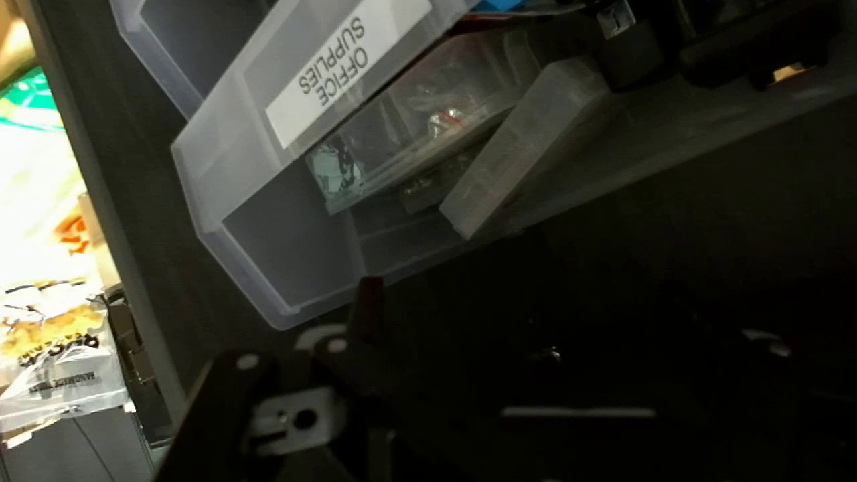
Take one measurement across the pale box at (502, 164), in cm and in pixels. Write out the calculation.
Physical size ≈ 10.0 cm
Edges: (447, 217), (601, 72)
Size in pixels = √((601 - 447)² + (217 - 72)²) = 212 px
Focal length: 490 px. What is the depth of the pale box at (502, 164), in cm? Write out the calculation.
Depth = focal length × physical size / size in pixels = 490 × 10.0 / 212 = 23.1 cm
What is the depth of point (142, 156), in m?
0.257
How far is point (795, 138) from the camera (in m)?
0.324
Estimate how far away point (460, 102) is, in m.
0.216
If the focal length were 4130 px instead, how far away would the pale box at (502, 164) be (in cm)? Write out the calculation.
Depth = focal length × physical size / size in pixels = 4130 × 10.0 / 212 = 194.8 cm
